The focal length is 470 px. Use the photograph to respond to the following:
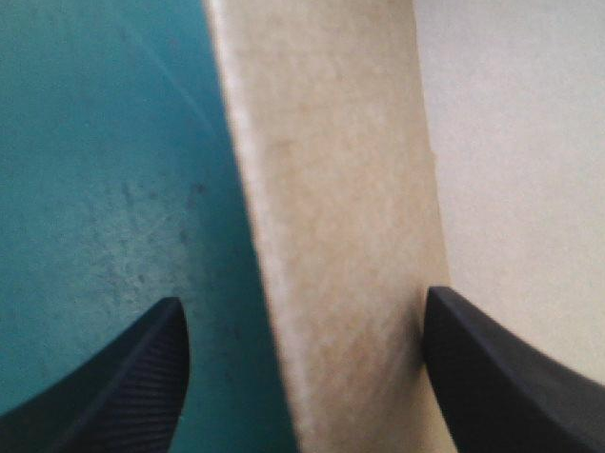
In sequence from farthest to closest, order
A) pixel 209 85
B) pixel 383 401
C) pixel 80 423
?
pixel 209 85 → pixel 383 401 → pixel 80 423

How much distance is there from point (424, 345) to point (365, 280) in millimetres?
33

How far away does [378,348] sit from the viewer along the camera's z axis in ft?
0.34

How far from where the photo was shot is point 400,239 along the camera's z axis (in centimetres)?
12.0

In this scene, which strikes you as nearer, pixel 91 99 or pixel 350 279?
pixel 350 279

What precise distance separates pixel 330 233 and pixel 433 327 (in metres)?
0.04

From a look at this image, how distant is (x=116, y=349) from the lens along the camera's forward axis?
0.09m

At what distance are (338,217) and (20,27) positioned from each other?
5.87 inches

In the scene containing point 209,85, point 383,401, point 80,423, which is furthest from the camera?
point 209,85

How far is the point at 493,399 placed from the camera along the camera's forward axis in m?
0.08

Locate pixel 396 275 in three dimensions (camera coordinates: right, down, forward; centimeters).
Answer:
(2.3, 1.2, 11.5)

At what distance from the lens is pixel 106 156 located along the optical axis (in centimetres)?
17.6

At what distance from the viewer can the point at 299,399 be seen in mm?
78

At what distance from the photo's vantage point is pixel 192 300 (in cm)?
18.6

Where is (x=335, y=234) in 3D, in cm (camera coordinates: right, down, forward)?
(0.6, 0.2, 9.0)

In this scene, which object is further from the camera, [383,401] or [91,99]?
[91,99]

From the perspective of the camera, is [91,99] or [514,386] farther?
[91,99]

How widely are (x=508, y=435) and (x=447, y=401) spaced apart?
0.03 metres

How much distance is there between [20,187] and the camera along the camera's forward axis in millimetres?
180

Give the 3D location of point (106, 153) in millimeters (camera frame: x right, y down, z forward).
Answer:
(-74, -27, 176)

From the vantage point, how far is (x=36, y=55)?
16.9cm

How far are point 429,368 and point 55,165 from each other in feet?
0.49
